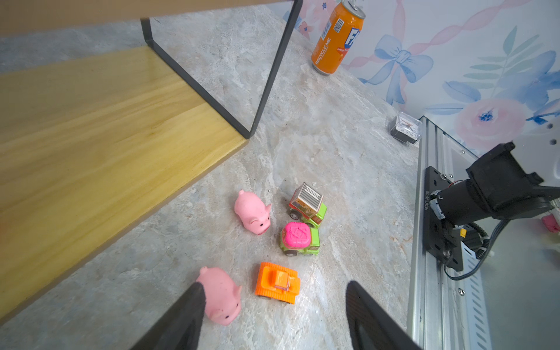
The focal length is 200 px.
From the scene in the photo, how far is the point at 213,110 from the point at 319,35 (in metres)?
0.471

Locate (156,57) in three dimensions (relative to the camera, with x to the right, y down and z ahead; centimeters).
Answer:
(-17.0, -16.2, 27.9)

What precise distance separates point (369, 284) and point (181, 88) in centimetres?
34.9

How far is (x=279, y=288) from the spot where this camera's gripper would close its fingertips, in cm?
10.1

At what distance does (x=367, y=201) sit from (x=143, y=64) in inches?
14.90

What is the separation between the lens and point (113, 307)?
15.7cm

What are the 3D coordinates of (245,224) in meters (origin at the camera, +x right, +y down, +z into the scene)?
(-0.033, 0.046, 0.214)

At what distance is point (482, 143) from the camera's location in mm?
534

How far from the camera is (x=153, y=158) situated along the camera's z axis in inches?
8.35

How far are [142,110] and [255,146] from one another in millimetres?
143

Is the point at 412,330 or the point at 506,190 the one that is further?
the point at 506,190

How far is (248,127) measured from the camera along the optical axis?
11.75 inches

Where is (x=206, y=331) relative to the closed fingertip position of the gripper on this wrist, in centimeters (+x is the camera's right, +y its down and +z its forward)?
(-5.9, 7.3, 7.7)

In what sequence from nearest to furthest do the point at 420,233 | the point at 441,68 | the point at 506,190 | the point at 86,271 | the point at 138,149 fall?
the point at 86,271 → the point at 138,149 → the point at 506,190 → the point at 420,233 → the point at 441,68

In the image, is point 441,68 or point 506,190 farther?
point 441,68

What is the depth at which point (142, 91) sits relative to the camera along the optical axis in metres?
0.245

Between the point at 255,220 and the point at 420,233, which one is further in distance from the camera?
the point at 420,233

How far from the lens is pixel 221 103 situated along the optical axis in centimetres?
30.0

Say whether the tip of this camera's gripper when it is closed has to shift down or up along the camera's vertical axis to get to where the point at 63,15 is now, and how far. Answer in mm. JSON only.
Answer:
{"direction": "up", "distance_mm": 97}

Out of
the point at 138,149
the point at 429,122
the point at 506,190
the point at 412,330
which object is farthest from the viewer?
the point at 429,122

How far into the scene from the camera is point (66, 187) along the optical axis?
0.172 metres

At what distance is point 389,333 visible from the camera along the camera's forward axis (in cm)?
6.3

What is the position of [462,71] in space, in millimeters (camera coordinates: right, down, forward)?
(444, -239, 465)

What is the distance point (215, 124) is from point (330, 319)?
0.849ft

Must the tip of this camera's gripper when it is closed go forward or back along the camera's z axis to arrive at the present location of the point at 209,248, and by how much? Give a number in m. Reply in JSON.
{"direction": "forward", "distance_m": 0.108}

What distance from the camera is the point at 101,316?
5.99 inches

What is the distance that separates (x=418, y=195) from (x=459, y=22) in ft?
1.195
